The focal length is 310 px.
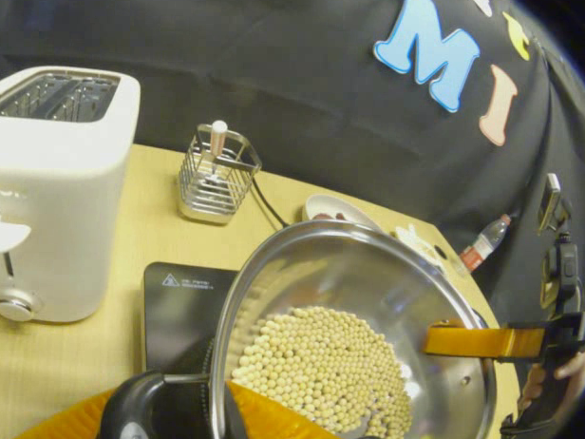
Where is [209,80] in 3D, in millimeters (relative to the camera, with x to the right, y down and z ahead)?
(-123, -283, 475)

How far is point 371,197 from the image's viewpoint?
0.875 metres

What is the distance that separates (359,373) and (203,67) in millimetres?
541

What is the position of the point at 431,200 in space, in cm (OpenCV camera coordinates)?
(51.6, -8.6, 101.6)

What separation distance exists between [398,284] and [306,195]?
0.370m

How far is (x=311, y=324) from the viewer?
0.272 meters

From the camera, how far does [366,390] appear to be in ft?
0.777

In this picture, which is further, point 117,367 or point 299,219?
point 299,219

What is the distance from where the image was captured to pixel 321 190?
72.6cm

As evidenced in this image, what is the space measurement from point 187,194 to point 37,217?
0.260 m

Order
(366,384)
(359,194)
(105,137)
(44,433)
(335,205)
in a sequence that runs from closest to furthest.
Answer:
(44,433) < (105,137) < (366,384) < (335,205) < (359,194)

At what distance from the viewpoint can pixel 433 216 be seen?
3.582 ft

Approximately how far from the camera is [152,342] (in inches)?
6.72

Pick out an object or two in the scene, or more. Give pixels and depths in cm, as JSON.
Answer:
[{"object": "single black induction cooktop", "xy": [180, 313], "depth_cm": 20.3}]

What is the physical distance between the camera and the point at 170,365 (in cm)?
16.0

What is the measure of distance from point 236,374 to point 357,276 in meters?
0.167

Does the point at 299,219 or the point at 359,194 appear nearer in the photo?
the point at 299,219

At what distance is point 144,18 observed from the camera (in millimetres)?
343
